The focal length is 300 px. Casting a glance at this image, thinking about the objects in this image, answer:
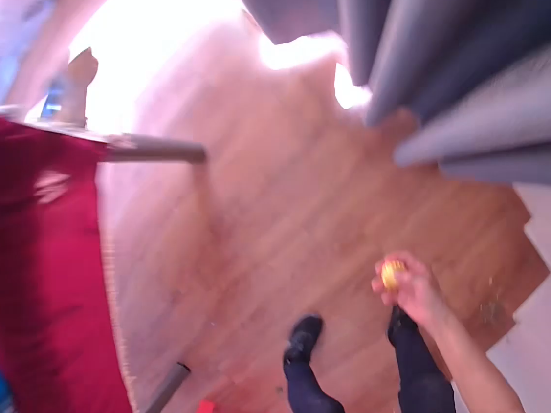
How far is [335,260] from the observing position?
2.973 feet

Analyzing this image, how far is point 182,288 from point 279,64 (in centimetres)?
83.4

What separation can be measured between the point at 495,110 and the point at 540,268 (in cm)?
85.0

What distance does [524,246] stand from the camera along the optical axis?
695mm

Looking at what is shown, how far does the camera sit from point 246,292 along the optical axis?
98.8cm

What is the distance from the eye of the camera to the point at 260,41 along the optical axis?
874 millimetres

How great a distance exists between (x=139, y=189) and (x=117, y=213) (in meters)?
0.145

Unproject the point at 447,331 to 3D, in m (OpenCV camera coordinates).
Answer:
(0.246, 0.185, 0.359)

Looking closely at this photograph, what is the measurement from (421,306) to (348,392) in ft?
2.496

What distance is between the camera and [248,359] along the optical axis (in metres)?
1.058

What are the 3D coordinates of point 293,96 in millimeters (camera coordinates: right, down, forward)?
(46, -339, 886)

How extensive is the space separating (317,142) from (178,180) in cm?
47.5

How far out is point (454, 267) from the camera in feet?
2.674

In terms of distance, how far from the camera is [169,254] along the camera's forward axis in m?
1.026

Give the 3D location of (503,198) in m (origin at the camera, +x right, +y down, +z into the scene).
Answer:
(0.666, -0.035, 0.704)

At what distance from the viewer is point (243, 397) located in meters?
1.072

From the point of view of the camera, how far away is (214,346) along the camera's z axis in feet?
3.511
